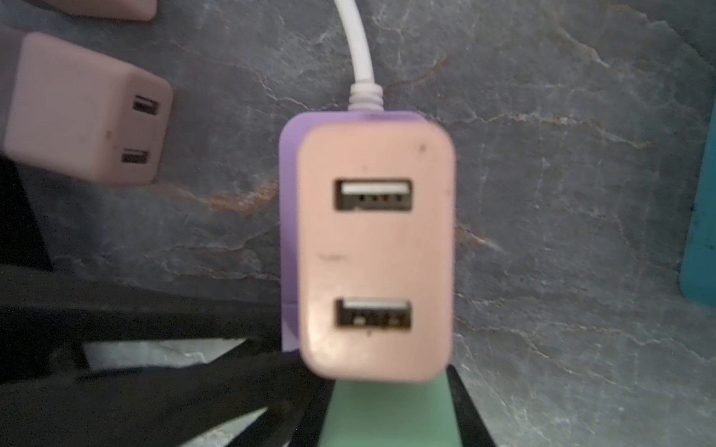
Say the depth of pixel (654, 69).

10.6 cm

Which is farther away in this picture, pixel (700, 84) or pixel (430, 134)?

pixel (700, 84)

Pixel (408, 85) is how far from the camera?

11.9 cm

What's the z-distance of pixel (315, 100) from the camera?

12.4 cm

What's the distance between pixel (315, 100) and pixel (654, 69)?

13.3 cm

